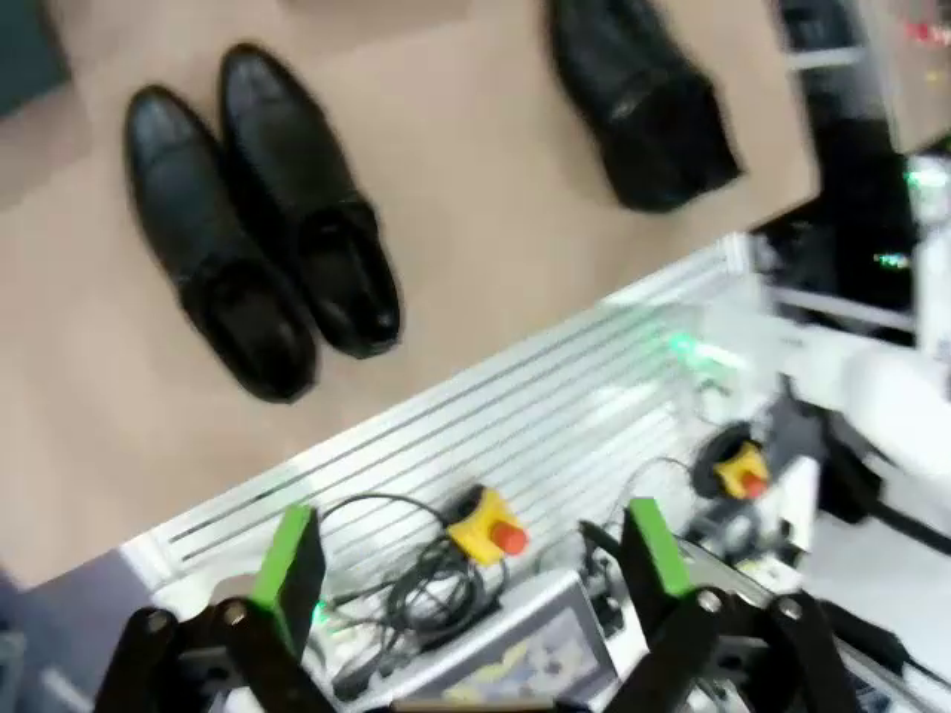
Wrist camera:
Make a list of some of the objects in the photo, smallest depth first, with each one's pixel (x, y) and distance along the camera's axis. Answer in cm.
black leather shoe: [302, 198]; 33.5 cm
black leather shoe: [251, 318]; 34.7 cm
black leather shoe: [654, 118]; 46.2 cm

